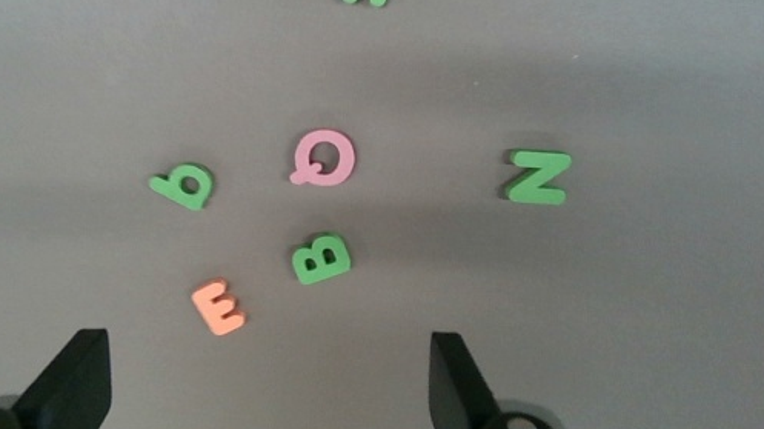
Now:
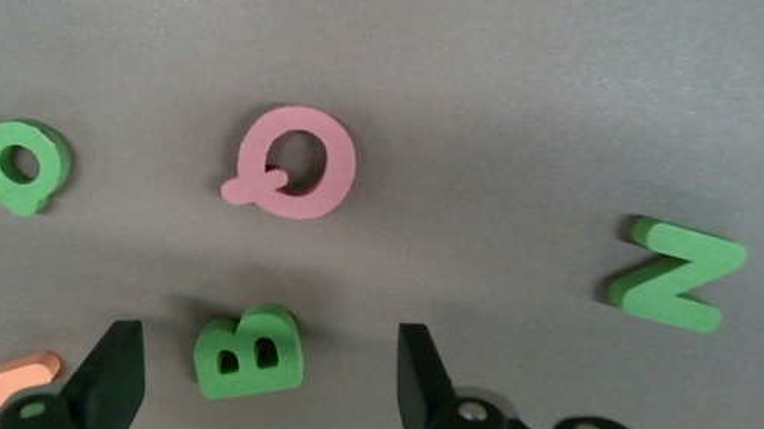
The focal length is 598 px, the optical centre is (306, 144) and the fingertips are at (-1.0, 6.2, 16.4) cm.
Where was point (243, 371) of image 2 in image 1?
[319, 267]
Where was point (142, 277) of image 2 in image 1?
[259, 229]
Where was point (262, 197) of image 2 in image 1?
[310, 178]
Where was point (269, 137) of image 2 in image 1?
[308, 148]
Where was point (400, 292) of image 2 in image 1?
[393, 213]
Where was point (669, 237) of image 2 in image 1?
[527, 157]
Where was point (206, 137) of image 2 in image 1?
[277, 153]
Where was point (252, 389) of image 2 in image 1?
[326, 276]
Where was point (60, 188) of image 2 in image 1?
[211, 193]
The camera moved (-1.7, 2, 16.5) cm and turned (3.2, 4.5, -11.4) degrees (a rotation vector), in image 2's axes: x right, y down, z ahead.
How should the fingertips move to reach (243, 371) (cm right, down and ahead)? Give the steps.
Match in image 1: (319, 267)
Lens distortion: small
Without the rotation = (319, 267) rotated by (-3.2, -4.5, 11.4) degrees = (244, 298)
Disparity in y = 298 - 371 = -73 px
Pixels from centre = 298 - 144 = 154 px
Depth = (focal length × move down - pixels from centre × move ahead) / disparity = (598 × 2 - 154 × 16.5) / (-73) = (1196 - 2541) / (-73) = -1345 / (-73) = 18.4 cm
Right of the camera = (x - centre x) × depth / focal length = (243 - 306) × 18.4 / 598 = -1.9 cm
Down from the camera = (y - centre y) × depth / focal length = (371 - 144) × 18.4 / 598 = 7.0 cm
Offset = (right, down, depth) - fingertips = (-1.9, 7.0, 18.4) - (-1.0, 6.2, 16.4) = (-0.9, 0.8, 2.0) cm
Would the fingertips close on that exact spot? no
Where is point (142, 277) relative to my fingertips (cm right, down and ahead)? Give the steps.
Match in image 1: (259, 229)
Lens distortion: small
Without the rotation = (259, 229) rotated by (-3.2, -4.5, 11.4) degrees = (191, 248)
Disparity in x = 191 - 142 = 49 px
Pixels from centre = 191 - 306 = -115 px
Depth = (focal length × move right - pixels from centre × move ahead) / disparity = (598 × (-1.7) - (-115) × 16.5) / 49 = (-1016.6 - (-1897.5)) / 49 = 880.9 / 49 = 18.0 cm
Right of the camera = (x - centre x) × depth / focal length = (142 - 306) × 18.0 / 598 = -4.9 cm
Down from the camera = (y - centre y) × depth / focal length = (277 - 144) × 18.0 / 598 = 4.0 cm
Offset = (right, down, depth) - fingertips = (-4.9, 4.0, 18.0) - (-1.0, 6.2, 16.4) = (-3.9, -2.2, 1.6) cm
Would the fingertips close on that exact spot? no
